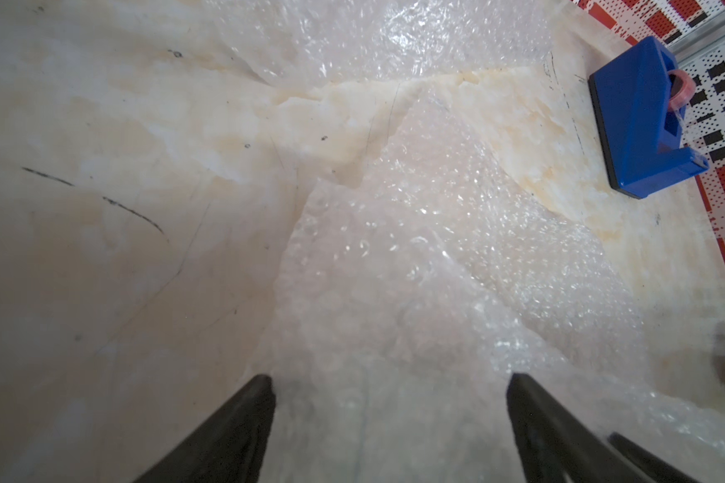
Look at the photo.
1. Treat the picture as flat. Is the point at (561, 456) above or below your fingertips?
below
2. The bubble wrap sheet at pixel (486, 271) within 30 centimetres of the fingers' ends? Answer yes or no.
yes
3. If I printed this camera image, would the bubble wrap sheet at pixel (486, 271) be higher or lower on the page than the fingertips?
higher
